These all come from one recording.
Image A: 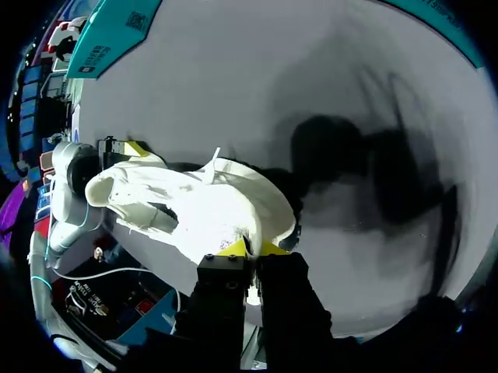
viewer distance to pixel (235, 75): 0.159 m.
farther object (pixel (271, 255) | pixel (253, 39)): Pixel (253, 39).
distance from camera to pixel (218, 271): 0.070 m.
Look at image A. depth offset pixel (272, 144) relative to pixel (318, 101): 0.027 m.
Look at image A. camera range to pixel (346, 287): 0.170 m.
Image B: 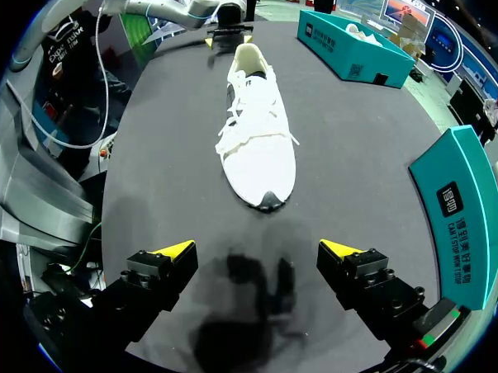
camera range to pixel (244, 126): 0.211 m.
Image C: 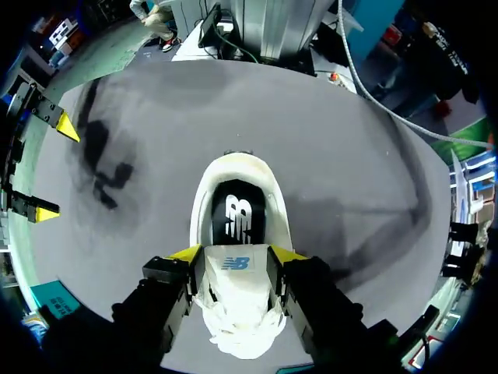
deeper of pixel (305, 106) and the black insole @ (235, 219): Pixel (305, 106).
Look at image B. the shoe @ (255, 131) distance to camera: 0.208 m.
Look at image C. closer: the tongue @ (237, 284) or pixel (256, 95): The tongue @ (237, 284).
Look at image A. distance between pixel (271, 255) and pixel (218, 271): 0.031 m.
